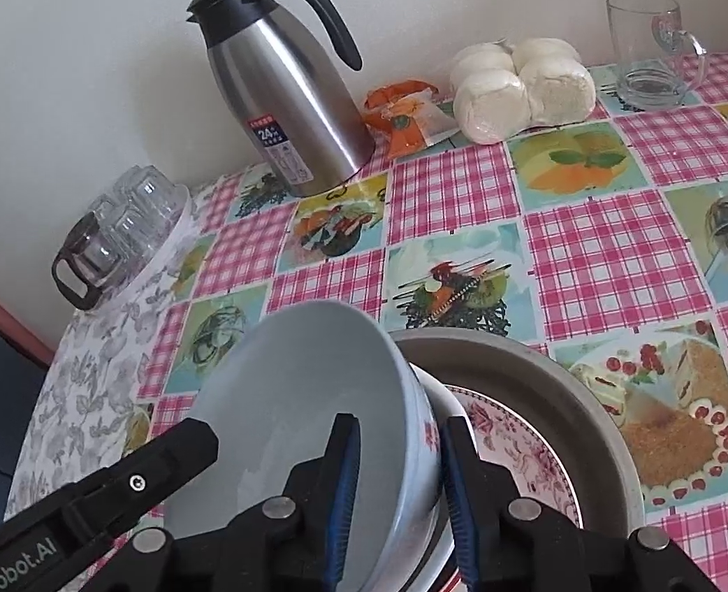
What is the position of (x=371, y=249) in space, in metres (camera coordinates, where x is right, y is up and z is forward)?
(0.007, 0.043, 0.393)

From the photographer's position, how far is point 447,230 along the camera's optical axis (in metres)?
0.36

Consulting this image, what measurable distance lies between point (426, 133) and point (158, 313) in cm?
38.6

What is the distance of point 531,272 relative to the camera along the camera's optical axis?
300 millimetres

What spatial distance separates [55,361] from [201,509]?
660 millimetres

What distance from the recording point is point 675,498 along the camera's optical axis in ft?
0.55

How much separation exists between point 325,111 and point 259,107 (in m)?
0.07

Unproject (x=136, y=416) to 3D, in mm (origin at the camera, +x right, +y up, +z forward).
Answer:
(-248, -126, 405)

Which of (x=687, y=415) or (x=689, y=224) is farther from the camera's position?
(x=689, y=224)

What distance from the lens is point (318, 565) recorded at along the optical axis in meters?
0.06

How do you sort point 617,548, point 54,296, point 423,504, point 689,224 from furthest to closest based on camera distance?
point 54,296, point 689,224, point 423,504, point 617,548

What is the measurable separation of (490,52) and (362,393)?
0.41 m

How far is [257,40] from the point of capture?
37.1cm

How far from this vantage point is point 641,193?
293mm

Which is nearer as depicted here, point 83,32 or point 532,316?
point 532,316

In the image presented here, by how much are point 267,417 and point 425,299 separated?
0.642 feet

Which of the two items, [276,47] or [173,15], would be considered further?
[173,15]

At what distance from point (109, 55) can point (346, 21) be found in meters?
0.39

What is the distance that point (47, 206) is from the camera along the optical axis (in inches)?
30.47

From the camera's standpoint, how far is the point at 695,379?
19.9cm

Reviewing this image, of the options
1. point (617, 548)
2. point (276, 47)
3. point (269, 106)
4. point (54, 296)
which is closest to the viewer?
point (617, 548)

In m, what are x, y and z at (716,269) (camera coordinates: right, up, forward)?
(0.247, 0.022, 0.227)

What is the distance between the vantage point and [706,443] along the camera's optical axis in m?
0.17
